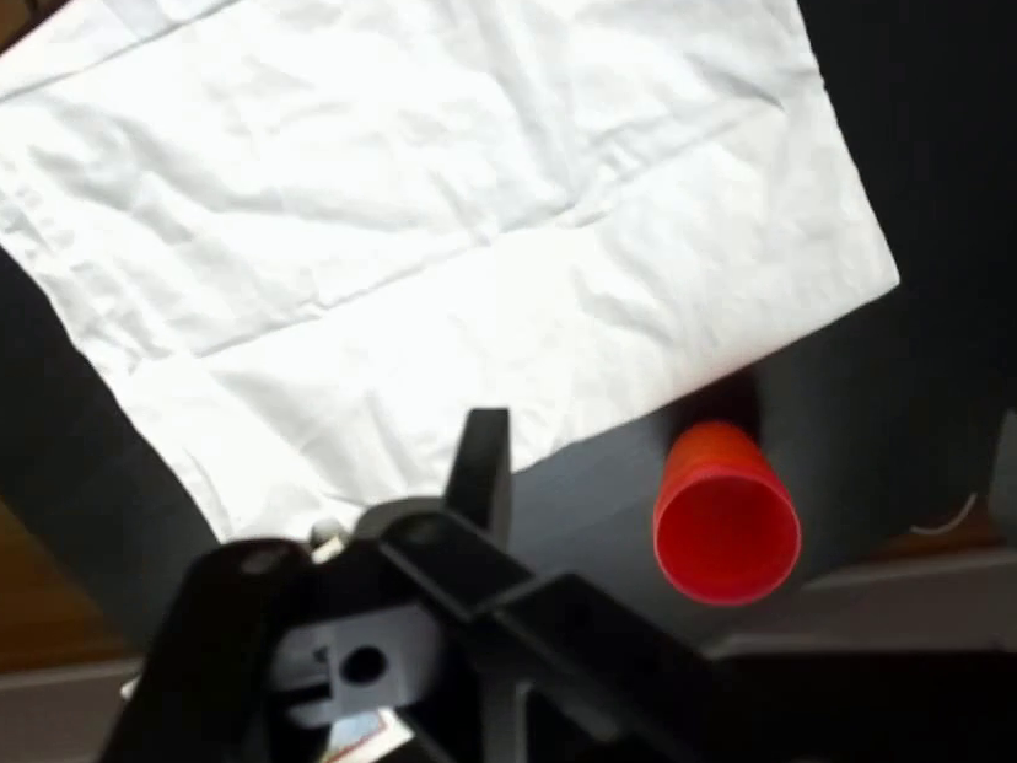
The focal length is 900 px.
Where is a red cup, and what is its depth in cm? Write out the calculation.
Location: (725, 521)
Edges: (654, 513), (795, 513)
Size in pixels = 795 − 654 = 141 px
Actual size ≈ 7.9 cm
Distance from the camera = focal length × actual size ÷ size in pixels = 900 × 7.9 ÷ 141 = 50.4 cm
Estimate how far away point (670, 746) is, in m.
0.072
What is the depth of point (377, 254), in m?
0.533
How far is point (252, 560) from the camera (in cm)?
10.6
